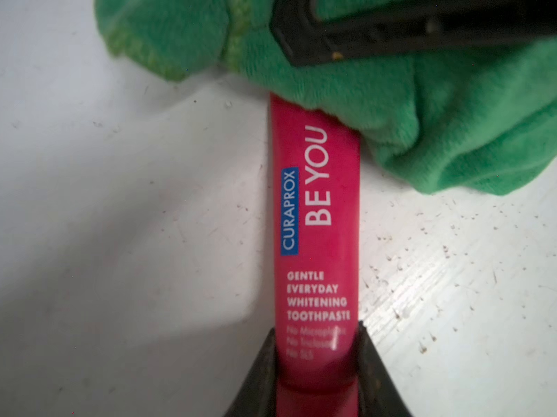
Q: Let me know the depth of the slim magenta toothpaste tube @ (x=316, y=235).
Options: 0.138 m | 0.085 m
A: 0.085 m
Q: left/right + up/down from the tool axis to the slim magenta toothpaste tube @ (x=316, y=235)
Options: 0.001 m right, then 0.040 m down | 0.001 m right, then 0.040 m up
A: 0.001 m right, then 0.040 m up
